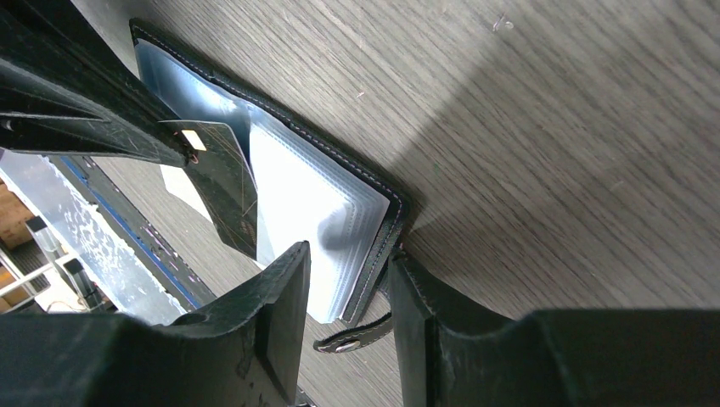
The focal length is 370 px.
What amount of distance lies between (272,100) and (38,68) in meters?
0.08

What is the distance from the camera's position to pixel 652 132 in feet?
0.26

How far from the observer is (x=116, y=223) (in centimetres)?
38.5

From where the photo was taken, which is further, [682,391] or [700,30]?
[700,30]

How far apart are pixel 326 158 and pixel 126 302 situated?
658 millimetres

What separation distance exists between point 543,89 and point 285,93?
0.295 ft

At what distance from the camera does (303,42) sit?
4.79 inches

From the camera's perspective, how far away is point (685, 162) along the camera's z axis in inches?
3.08

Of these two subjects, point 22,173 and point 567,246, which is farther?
point 22,173

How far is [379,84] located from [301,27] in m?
0.03

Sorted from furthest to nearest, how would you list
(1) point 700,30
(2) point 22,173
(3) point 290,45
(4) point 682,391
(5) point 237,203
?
(2) point 22,173 → (5) point 237,203 → (3) point 290,45 → (1) point 700,30 → (4) point 682,391

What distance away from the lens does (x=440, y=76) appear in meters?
0.10

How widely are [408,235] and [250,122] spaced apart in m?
0.08

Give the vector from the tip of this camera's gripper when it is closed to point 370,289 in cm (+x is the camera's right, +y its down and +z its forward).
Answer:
(0.9, 1.6, 0.5)

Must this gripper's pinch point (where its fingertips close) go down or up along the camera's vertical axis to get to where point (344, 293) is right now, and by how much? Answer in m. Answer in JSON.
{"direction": "down", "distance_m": 0.020}

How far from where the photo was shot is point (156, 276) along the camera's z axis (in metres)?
0.40

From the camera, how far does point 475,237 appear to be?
0.400 feet

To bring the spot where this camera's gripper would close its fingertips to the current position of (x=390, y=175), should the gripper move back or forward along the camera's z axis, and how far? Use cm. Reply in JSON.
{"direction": "back", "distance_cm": 2.0}

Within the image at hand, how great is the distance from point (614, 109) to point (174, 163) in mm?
170

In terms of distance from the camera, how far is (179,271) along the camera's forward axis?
352 mm

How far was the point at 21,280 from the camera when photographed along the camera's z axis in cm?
297.0

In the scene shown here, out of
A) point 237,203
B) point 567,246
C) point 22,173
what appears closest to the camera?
point 567,246

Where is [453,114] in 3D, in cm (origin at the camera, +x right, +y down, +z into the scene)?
(2.8, -2.6, 10.4)

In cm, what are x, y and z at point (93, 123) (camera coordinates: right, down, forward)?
(-11.3, -3.7, 15.7)

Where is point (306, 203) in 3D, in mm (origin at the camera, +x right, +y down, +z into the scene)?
(-20, -2, 147)

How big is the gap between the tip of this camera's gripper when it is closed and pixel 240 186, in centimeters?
6.1
